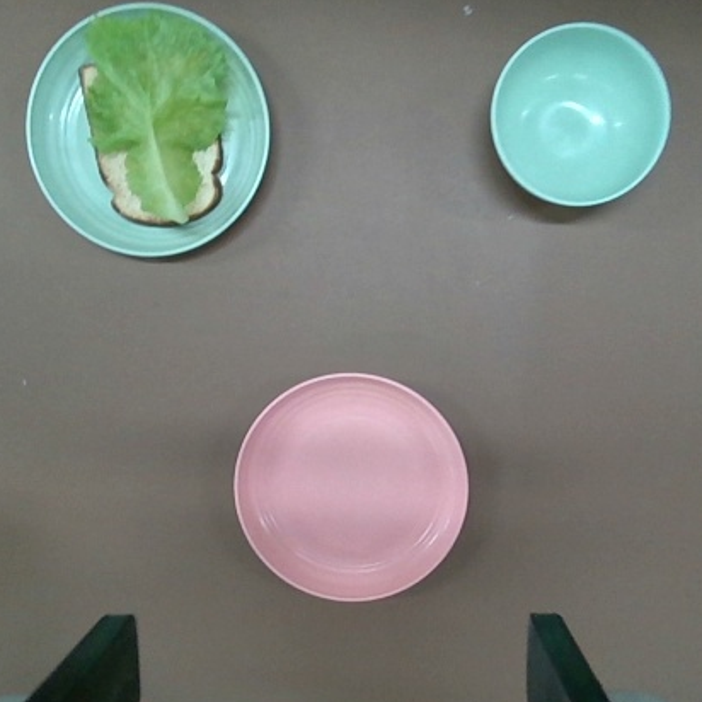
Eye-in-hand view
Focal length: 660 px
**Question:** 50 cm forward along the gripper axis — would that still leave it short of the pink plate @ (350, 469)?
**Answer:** No

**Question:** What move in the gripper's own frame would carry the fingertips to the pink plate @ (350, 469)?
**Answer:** Left 1.4 cm, down 5.3 cm, forward 41.0 cm

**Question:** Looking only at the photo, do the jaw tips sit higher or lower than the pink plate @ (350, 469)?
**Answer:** Lower

